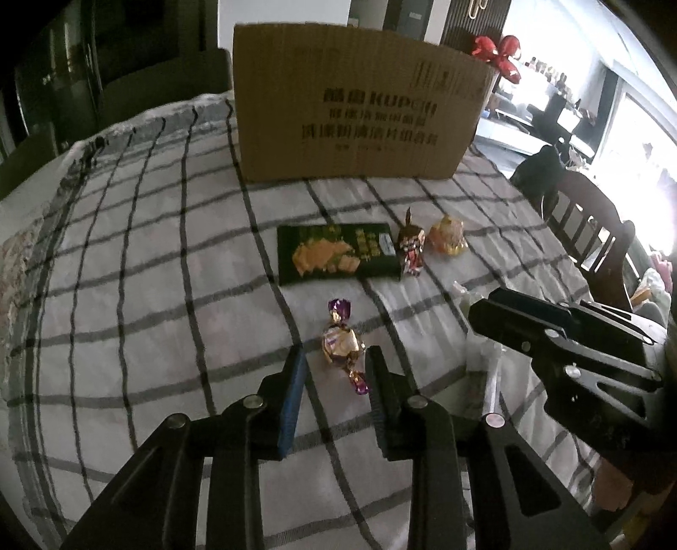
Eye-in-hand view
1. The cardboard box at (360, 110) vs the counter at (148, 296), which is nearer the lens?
the counter
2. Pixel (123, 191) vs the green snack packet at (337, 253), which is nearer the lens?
the green snack packet at (337, 253)
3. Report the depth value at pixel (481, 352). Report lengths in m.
0.149 m
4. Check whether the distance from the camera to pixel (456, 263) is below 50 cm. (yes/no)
yes
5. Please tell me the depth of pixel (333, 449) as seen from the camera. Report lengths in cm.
12.0 cm
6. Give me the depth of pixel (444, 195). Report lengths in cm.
25.0 cm
